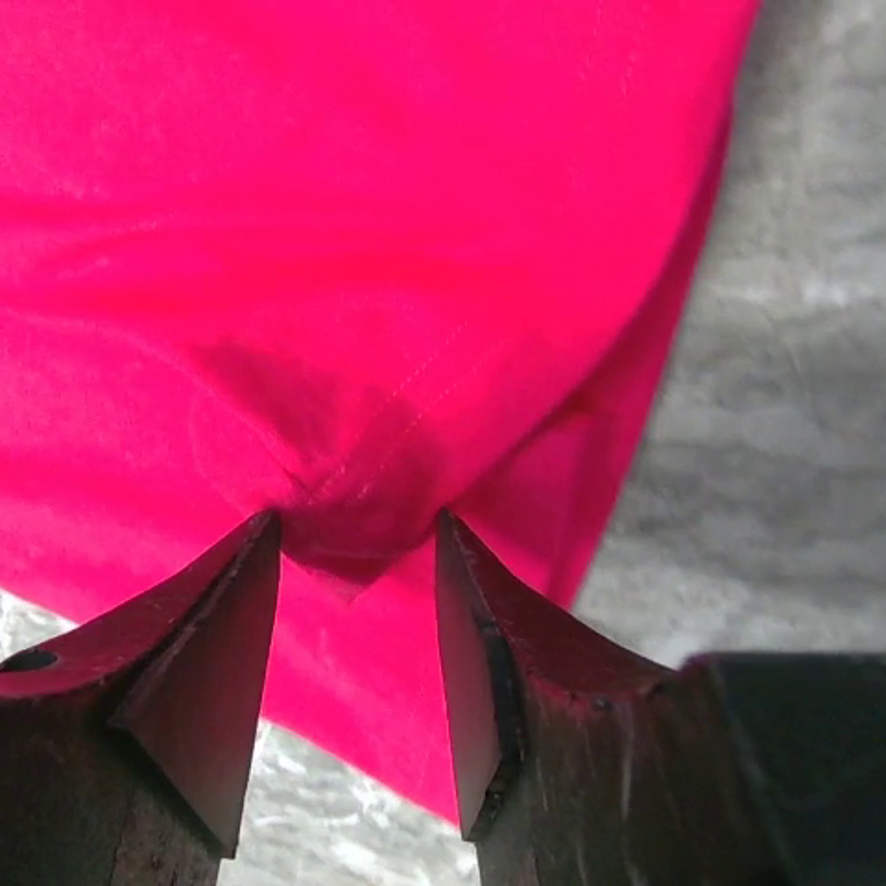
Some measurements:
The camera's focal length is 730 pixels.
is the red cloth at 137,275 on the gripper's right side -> no
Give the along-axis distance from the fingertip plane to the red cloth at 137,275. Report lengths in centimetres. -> 5.9 centimetres
